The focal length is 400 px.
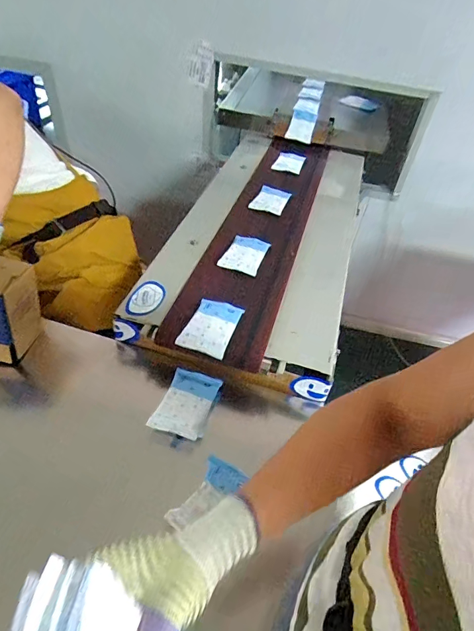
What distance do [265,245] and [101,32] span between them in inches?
39.45

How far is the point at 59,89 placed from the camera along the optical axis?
1570mm

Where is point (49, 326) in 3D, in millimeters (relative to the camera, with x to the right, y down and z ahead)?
(-398, 23, 851)

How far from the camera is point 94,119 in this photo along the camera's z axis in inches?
66.21

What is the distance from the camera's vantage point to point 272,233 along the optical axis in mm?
1095

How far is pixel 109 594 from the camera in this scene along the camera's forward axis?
0.25m

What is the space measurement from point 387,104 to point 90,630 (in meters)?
1.71

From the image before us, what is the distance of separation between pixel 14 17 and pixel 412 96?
1349mm

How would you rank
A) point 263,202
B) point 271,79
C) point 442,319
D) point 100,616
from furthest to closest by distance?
point 442,319 → point 271,79 → point 263,202 → point 100,616

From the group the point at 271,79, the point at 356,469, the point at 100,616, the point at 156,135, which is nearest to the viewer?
the point at 100,616

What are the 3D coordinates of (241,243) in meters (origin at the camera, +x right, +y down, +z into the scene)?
(0.012, -0.169, 0.938)

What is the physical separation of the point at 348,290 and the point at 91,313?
1289 mm

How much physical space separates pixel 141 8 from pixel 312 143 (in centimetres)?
67.1

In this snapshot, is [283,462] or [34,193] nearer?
[283,462]

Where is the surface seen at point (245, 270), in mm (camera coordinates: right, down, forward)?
(19, -103, 906)

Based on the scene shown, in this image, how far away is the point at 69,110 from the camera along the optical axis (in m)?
1.65

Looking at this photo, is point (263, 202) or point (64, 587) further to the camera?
point (263, 202)

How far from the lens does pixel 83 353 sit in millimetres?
884

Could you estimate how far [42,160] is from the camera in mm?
861

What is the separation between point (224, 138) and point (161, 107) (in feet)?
0.87

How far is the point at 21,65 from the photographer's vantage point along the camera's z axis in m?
1.50

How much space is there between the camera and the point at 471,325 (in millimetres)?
1899
